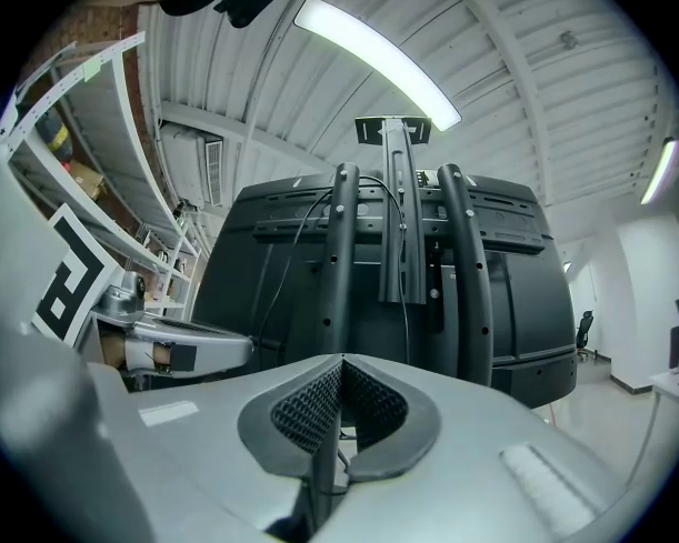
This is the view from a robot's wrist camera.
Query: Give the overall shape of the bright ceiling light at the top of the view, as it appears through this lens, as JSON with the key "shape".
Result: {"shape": "curved strip"}
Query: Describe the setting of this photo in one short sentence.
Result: It is an indoor workspace with white walls, a ribbed white ceiling and shelving on the left.
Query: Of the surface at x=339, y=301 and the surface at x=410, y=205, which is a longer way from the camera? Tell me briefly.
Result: I'd go with the surface at x=410, y=205.
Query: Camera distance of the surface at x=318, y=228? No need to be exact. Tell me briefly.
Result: Roughly 33cm.
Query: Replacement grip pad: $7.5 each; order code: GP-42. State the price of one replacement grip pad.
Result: $7.5 each
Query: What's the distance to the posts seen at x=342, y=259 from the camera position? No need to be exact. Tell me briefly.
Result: The camera is 24cm from the posts seen at x=342, y=259.
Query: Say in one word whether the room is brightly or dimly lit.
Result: Brightly
